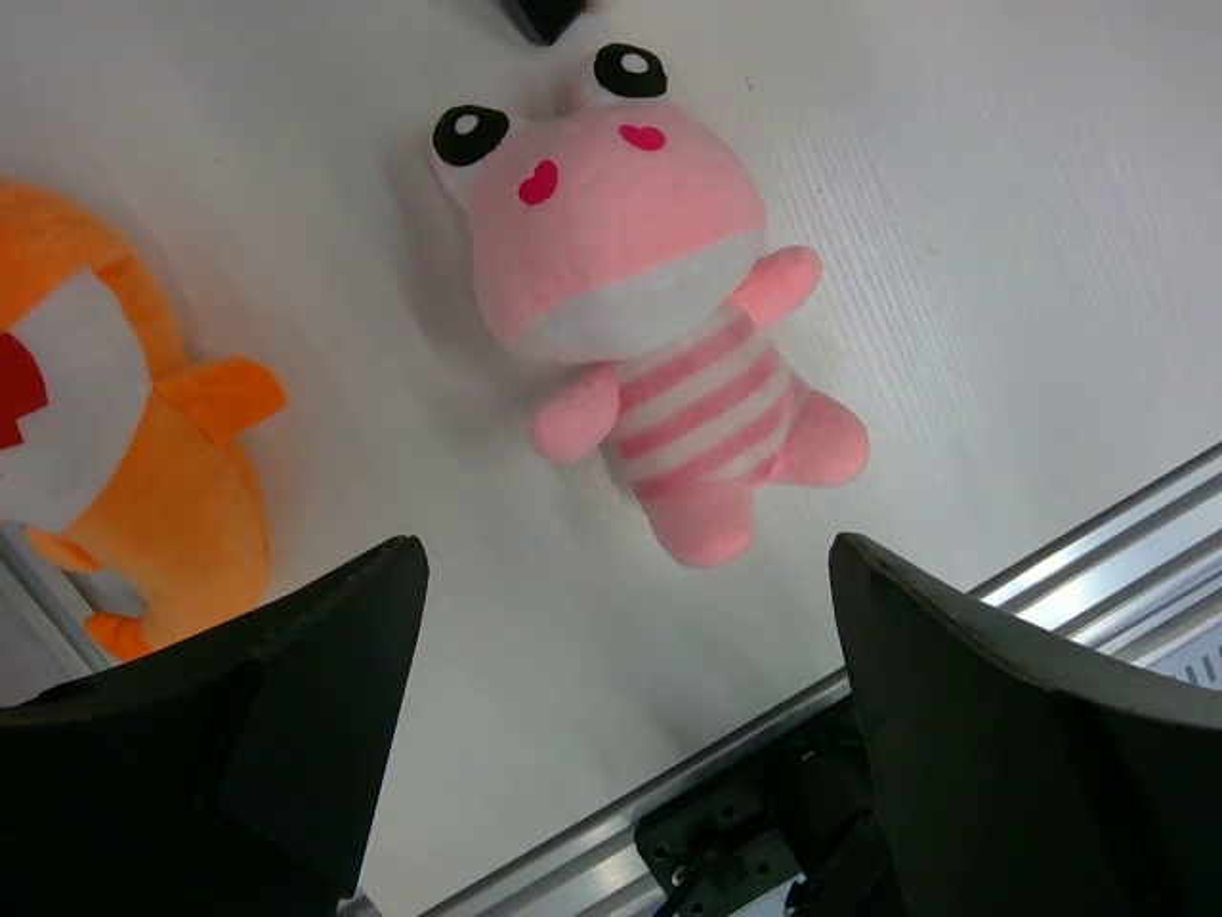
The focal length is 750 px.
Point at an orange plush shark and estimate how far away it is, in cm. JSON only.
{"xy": [128, 476], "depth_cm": 25.0}
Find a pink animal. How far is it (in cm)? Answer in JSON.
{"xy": [617, 220], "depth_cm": 24.5}
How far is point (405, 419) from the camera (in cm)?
33.2
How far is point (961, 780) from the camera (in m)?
0.090
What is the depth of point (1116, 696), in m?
0.069
